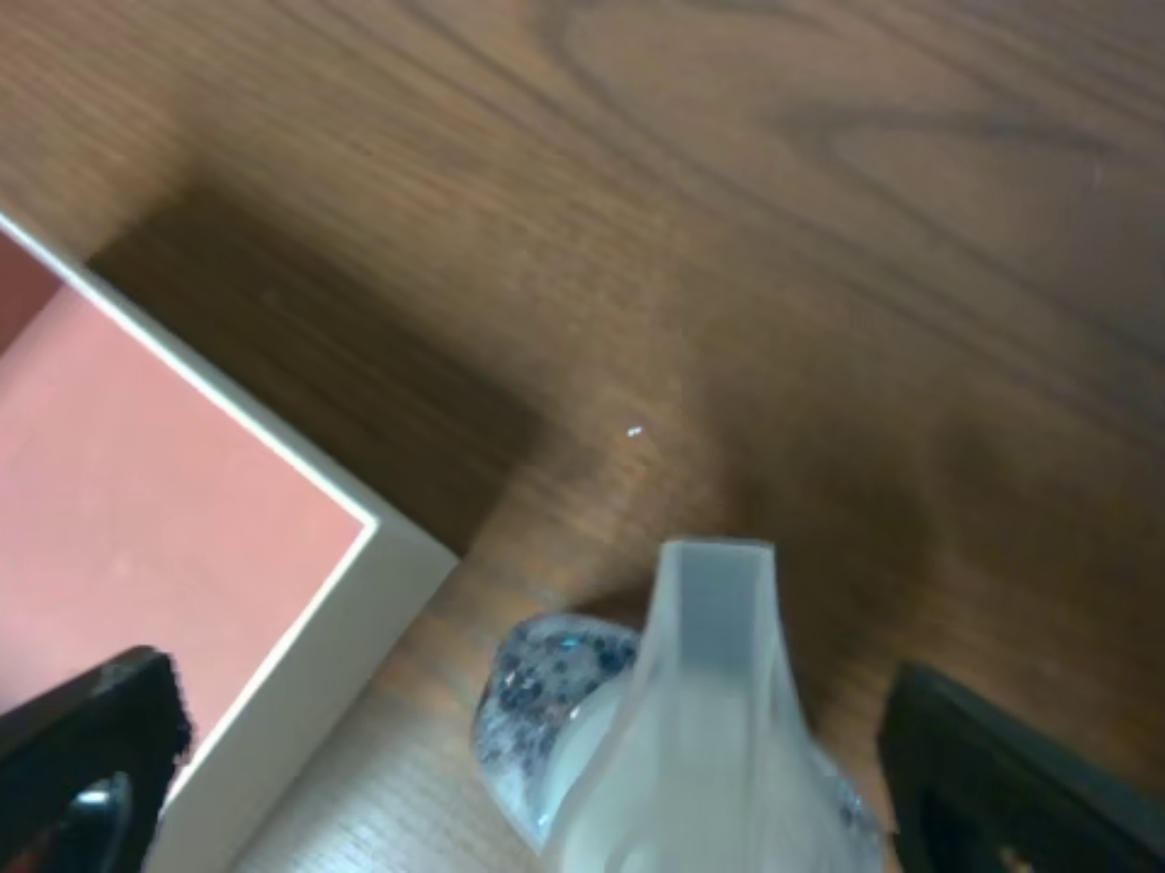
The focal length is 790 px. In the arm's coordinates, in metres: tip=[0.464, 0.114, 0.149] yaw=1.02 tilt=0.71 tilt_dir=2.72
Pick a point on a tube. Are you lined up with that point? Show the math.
Tube: pixel (709, 680)
Going straight down, the gripper lands at: (551, 699)
Offset right in the picture ≈ 0.022 m
Offset up in the picture ≈ 0.006 m
Picture right, in the arm's axes = (cos(yaw), sin(yaw)) = (cos(1.02), sin(1.02)) = (0.523, 0.852)
Picture up, in the arm's axes = (-sin(yaw), cos(yaw)) = (-0.852, 0.523)
Move = offset right × picture right + offset up × picture up = 0.022 × (0.523, 0.852) + 0.006 × (-0.852, 0.523) = (0.006, 0.022) m
Goal = tip + move = (0.464, 0.114) + (0.006, 0.022) = (0.470, 0.136) m
Length of the move = √(0.006² + 0.022²) = 0.023 m
Lined up (within 0.02 m)? 0.023 ≥ 0.02, so no
